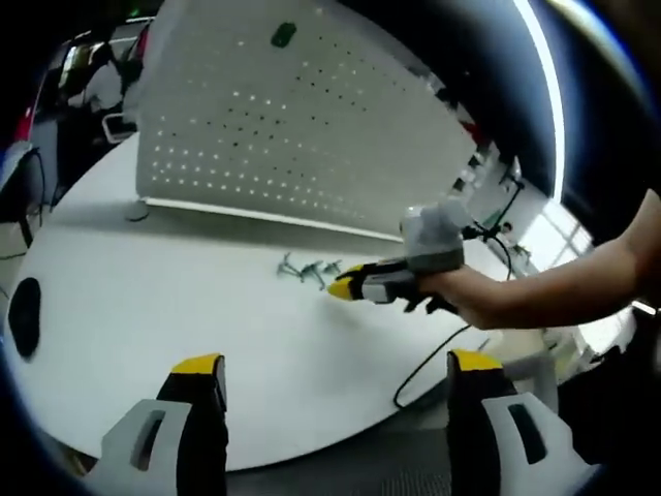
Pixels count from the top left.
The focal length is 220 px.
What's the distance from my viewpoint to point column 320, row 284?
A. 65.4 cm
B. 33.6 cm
B

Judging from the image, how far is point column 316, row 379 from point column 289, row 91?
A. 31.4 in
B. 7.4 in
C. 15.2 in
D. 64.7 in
C

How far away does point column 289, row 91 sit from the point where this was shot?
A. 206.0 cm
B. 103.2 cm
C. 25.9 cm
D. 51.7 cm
C

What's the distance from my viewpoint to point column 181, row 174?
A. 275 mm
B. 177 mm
A

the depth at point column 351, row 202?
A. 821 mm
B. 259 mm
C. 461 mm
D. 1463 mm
C

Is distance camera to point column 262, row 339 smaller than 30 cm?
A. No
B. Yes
B

